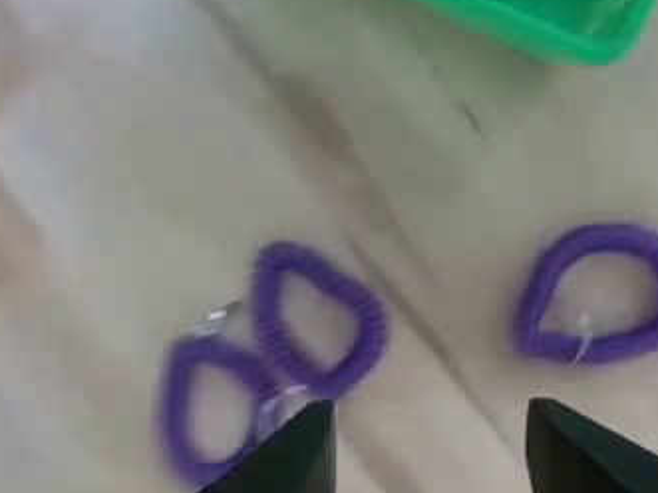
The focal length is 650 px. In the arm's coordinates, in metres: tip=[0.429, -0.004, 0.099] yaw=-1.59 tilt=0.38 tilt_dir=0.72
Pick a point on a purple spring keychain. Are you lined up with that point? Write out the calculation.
Purple spring keychain: pixel (591, 239)
Going straight down, the gripper lands at: (499, 356)
Offset right in the image ≈ 0.027 m
Offset up in the image ≈ 0.037 m
Image right, in the arm's axes = (cos(yaw), sin(yaw)) = (cos(-1.59), sin(-1.59)) = (-0.019, -1.000)
Image up, in the arm's axes = (-sin(yaw), cos(yaw)) = (1.000, -0.019)
Move = offset right × image right + offset up × image up = 0.027 × (-0.019, -1.000) + 0.037 × (1.000, -0.019) = (0.036, -0.028) m
New position = tip + move = (0.429, -0.004) + (0.036, -0.028) = (0.465, -0.032) m
Length of the move = √(0.036² + (-0.028)²) = 0.046 m
Lined up (within 0.02 m)? 0.046 ≥ 0.02, so no
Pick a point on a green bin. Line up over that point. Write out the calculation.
Green bin: pixel (569, 12)
Going straight down, the gripper lands at: (499, 356)
Offset right in the image ≈ 0.019 m
Offset up in the image ≈ 0.104 m
Image right, in the arm's axes = (cos(yaw), sin(yaw)) = (cos(-1.59), sin(-1.59)) = (-0.019, -1.000)
Image up, in the arm's axes = (-sin(yaw), cos(yaw)) = (1.000, -0.019)
Move = offset right × image right + offset up × image up = 0.019 × (-0.019, -1.000) + 0.104 × (1.000, -0.019) = (0.104, -0.021) m
New position = tip + move = (0.429, -0.004) + (0.104, -0.021) = (0.533, -0.025) m
Length of the move = √(0.104² + (-0.021)²) = 0.106 m
Lined up before moving (within 0.02 m)? 0.106 ≥ 0.02, so no
